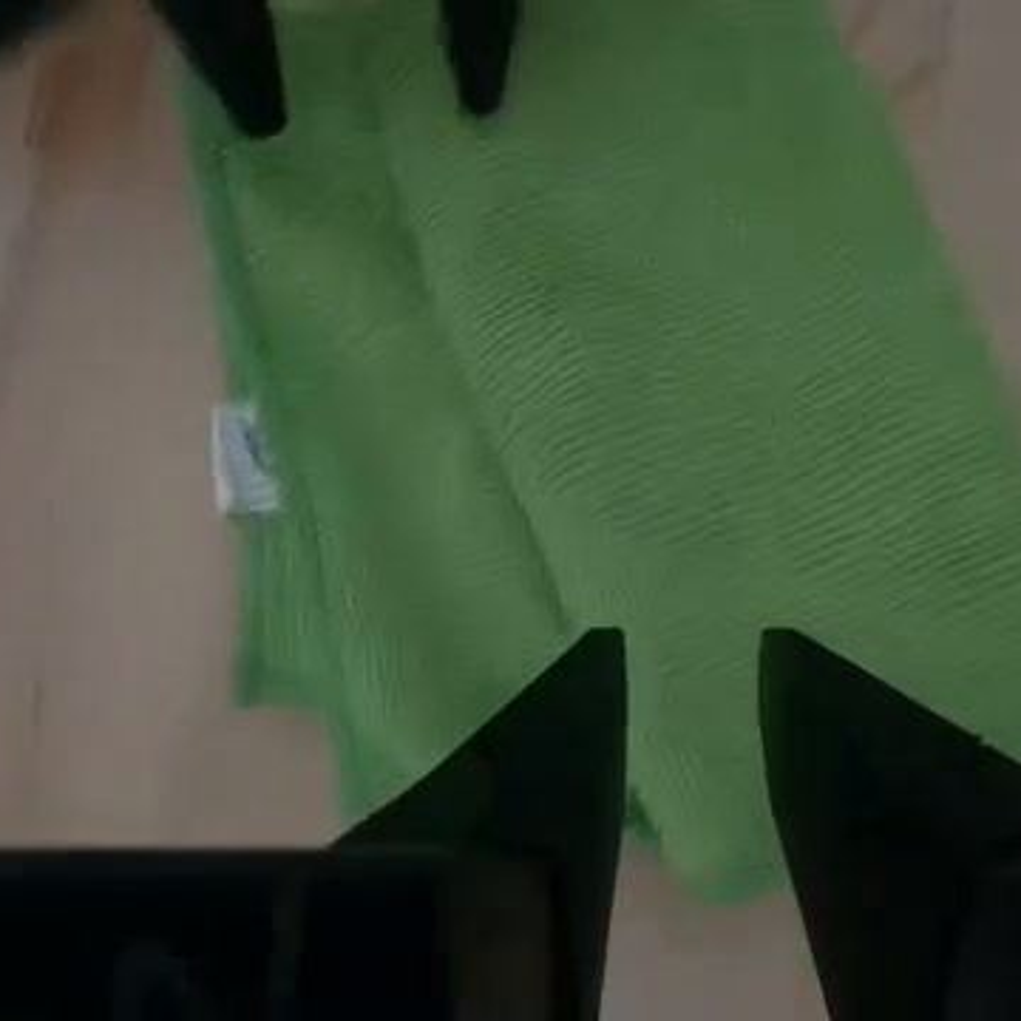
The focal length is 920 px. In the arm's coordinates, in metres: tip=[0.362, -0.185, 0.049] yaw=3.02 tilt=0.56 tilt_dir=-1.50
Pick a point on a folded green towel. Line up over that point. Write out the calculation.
Folded green towel: pixel (614, 426)
Where the gripper would land: (712, 686)
Gap right in the picture ≈ -0.015 m
Gap up in the picture ≈ 0.042 m
Picture right, in the arm's axes = (cos(yaw), sin(yaw)) = (cos(3.02), sin(3.02)) = (-0.993, 0.121)
Picture up, in the arm's axes = (-sin(yaw), cos(yaw)) = (-0.121, -0.993)
Move = gap right * picture right + gap up * picture up = -0.015 * (-0.993, 0.121) + 0.042 * (-0.121, -0.993) = (0.010, -0.044) m
New position = tip + move = (0.362, -0.185) + (0.010, -0.044) = (0.372, -0.229) m
Distance to move = sqrt(0.010^2 + (-0.044)^2) = 0.045 m
Lined up before the move (within 0.02 m)? 0.045 >= 0.02, so no
